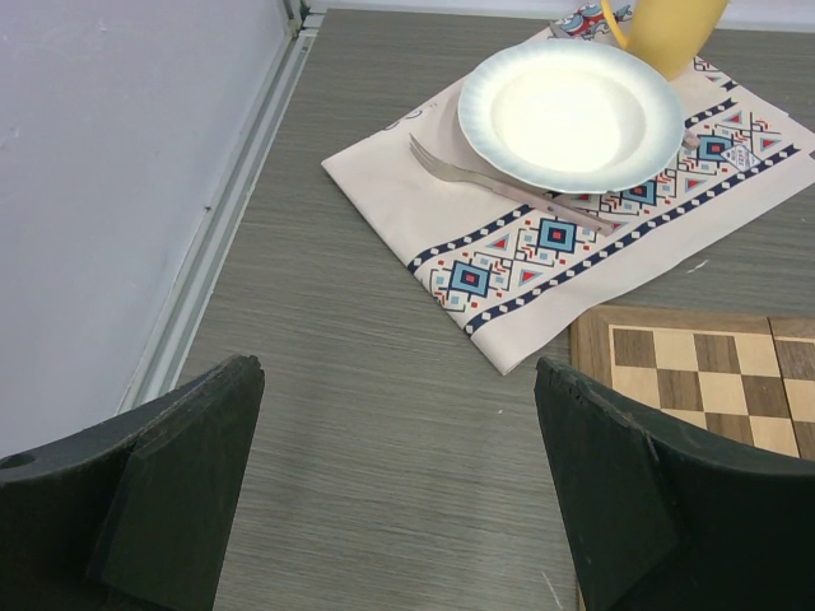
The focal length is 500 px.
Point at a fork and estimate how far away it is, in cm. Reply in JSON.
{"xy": [448, 172], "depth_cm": 47.8}
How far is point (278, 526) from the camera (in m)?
0.361
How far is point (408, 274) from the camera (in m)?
0.446
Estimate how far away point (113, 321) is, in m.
0.433
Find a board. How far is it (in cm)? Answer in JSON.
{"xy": [731, 374], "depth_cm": 36.1}
